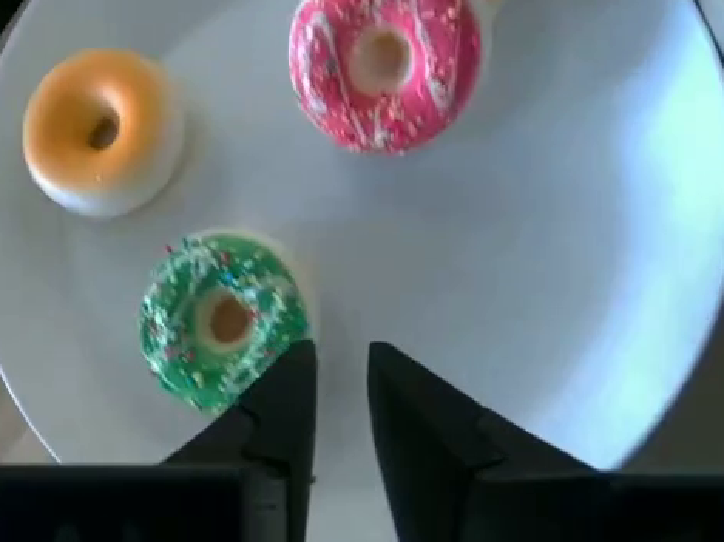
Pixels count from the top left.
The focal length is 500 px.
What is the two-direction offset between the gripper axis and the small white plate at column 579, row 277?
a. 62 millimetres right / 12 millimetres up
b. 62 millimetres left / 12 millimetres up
a
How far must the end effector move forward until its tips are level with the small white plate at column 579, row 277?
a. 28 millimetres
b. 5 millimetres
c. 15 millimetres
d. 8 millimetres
a
